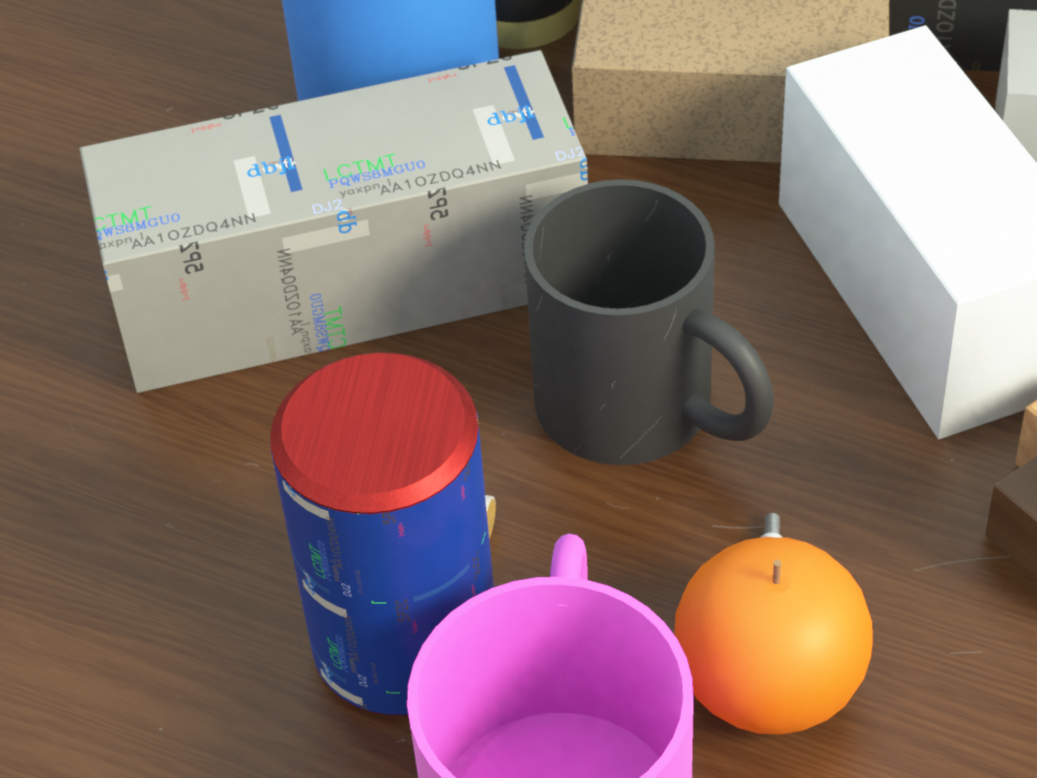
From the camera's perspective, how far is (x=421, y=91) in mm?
888

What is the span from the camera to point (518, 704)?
769 mm

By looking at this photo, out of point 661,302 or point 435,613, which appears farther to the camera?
point 661,302

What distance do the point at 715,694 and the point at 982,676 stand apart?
10.4 centimetres

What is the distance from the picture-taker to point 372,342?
90.0cm

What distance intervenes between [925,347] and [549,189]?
0.507ft

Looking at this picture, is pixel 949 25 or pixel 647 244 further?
pixel 949 25

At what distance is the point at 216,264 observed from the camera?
2.783ft

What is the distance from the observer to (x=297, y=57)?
3.081 feet

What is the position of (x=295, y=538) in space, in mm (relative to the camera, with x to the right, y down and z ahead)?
(-72, 48, 728)

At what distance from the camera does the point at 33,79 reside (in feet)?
3.334

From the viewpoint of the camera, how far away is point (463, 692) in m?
0.745

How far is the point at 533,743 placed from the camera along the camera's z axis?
2.524ft

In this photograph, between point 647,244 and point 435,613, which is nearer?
point 435,613

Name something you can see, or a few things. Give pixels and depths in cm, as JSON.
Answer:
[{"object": "mug", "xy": [638, 354], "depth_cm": 80.7}]

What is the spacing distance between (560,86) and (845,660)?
0.353 meters

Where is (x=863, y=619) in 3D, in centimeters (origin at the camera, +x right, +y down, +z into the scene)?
(11.4, 7.6, 74.7)

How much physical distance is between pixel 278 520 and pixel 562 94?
0.842 ft
